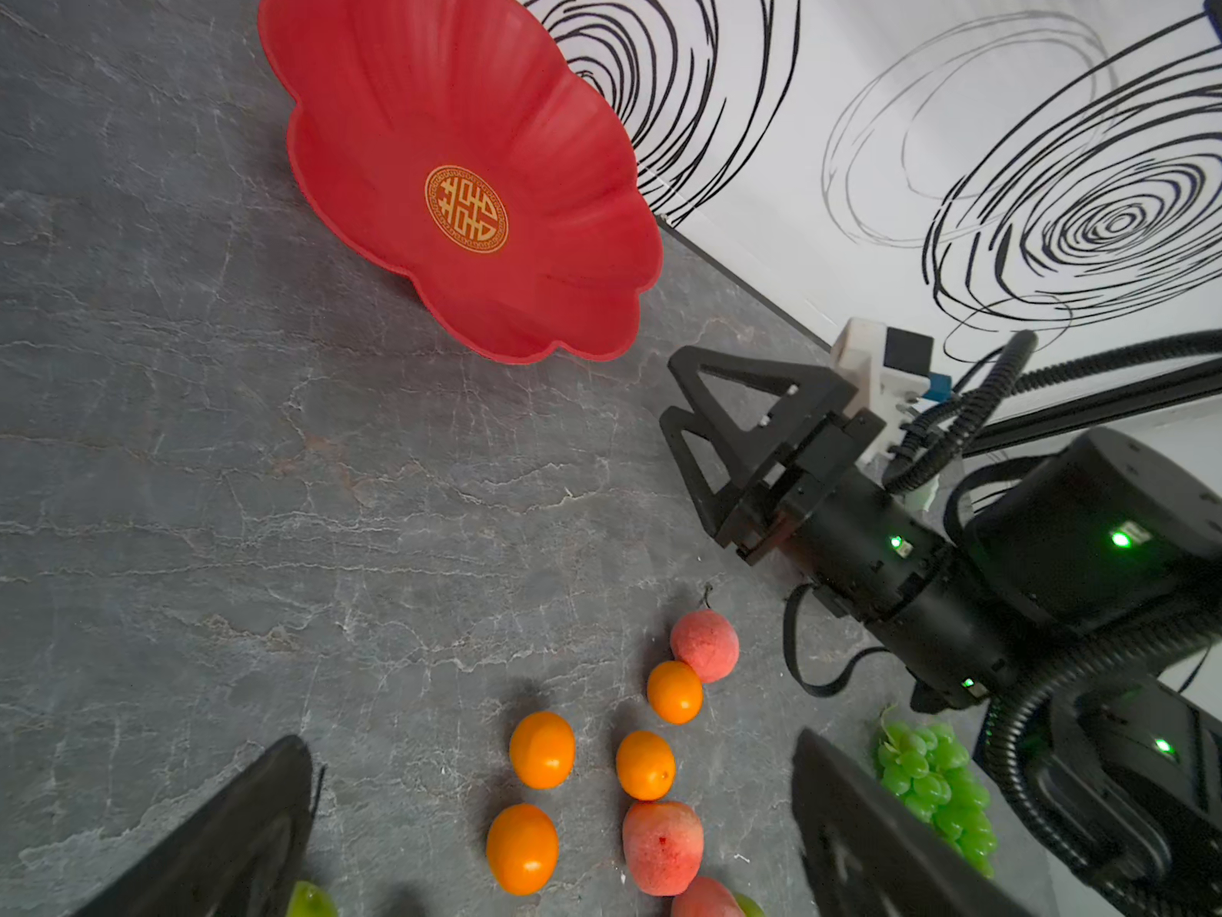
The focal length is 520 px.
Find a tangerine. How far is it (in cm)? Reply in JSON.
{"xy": [674, 688], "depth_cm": 30.8}
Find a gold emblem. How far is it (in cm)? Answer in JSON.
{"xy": [469, 213], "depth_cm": 34.5}
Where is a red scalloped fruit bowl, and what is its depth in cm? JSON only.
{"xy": [464, 161], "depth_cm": 35.6}
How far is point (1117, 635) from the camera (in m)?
0.190
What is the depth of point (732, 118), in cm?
43.3
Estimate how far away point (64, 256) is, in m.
0.214
